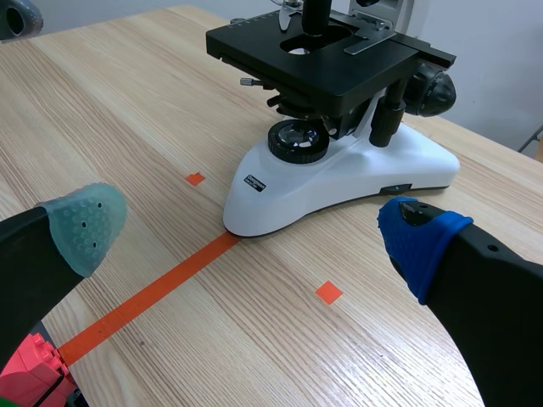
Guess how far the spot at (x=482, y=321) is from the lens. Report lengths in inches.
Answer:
~2.9 inches
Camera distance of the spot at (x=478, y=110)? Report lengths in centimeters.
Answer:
~130.0 centimeters
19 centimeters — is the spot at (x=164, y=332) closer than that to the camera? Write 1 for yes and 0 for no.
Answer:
0
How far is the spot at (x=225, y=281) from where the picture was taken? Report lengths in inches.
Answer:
~12.6 inches
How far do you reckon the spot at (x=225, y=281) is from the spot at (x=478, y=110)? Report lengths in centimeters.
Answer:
~136.8 centimeters
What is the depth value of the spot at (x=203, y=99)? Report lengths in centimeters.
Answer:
~54.3 centimeters
